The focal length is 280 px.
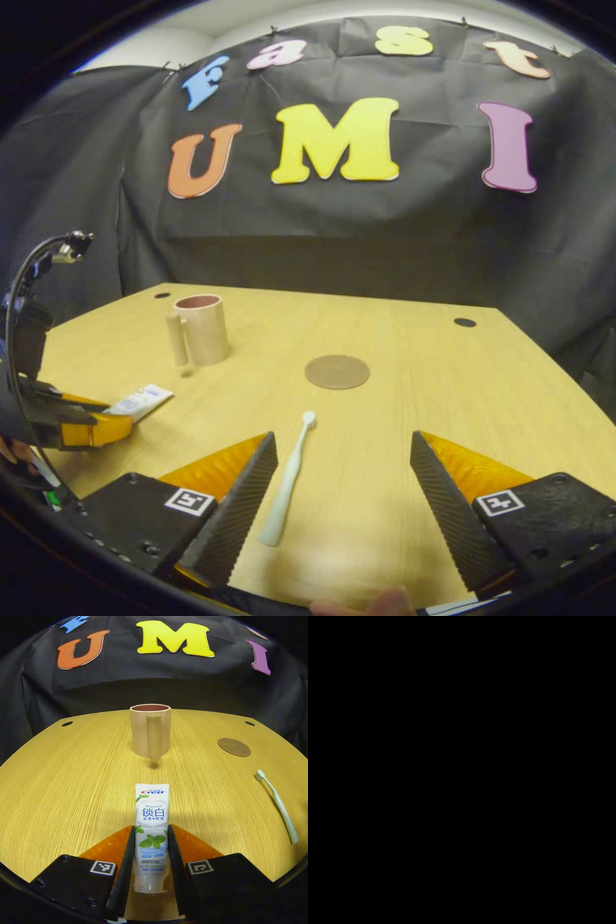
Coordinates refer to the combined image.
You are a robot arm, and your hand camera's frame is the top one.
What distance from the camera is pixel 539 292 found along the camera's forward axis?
1.653 feet

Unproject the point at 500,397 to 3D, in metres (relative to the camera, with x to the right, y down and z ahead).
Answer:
(0.230, 0.125, 0.257)

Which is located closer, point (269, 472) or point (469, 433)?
point (269, 472)

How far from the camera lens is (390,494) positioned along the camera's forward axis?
15.8 centimetres

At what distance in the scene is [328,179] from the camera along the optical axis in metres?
0.63

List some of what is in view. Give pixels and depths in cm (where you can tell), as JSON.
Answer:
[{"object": "coaster", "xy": [337, 371], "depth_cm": 34.6}, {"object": "cup", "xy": [200, 329], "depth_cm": 34.6}, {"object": "toothpaste", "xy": [140, 400], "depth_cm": 26.6}, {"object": "toothbrush", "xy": [288, 483], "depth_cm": 17.2}, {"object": "gooseneck mount", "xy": [29, 282]}]

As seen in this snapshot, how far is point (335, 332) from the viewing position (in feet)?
1.56

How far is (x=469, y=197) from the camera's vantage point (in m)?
0.51

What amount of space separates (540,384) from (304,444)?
0.33m

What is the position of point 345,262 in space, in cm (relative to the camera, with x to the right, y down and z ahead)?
(9.2, -12.9, 67.7)

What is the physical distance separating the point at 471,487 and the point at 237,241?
789mm

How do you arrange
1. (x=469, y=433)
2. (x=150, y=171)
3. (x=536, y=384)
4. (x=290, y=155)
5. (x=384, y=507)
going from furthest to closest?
(x=150, y=171), (x=290, y=155), (x=536, y=384), (x=469, y=433), (x=384, y=507)

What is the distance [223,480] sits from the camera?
0.09m

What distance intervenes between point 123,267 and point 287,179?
0.87 meters

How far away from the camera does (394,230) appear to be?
604 mm

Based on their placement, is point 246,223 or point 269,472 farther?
point 246,223

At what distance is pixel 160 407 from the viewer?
26.8 cm

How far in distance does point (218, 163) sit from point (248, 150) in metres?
0.12
